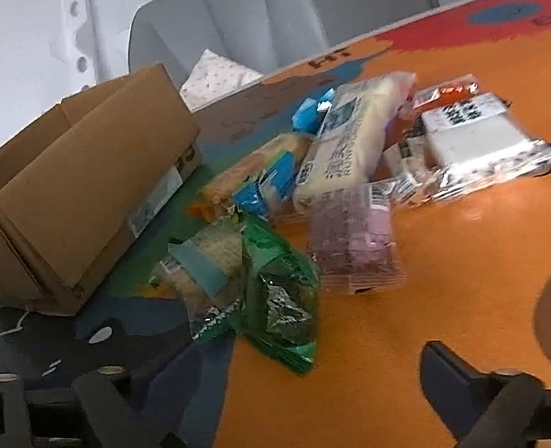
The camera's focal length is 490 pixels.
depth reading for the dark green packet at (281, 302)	20.2 cm
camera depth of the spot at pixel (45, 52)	184.3 cm
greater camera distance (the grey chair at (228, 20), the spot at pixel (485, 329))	The grey chair at (228, 20)
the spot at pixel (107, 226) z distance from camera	32.8 cm
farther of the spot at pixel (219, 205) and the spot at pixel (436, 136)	The spot at pixel (219, 205)
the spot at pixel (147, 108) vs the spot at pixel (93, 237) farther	The spot at pixel (147, 108)
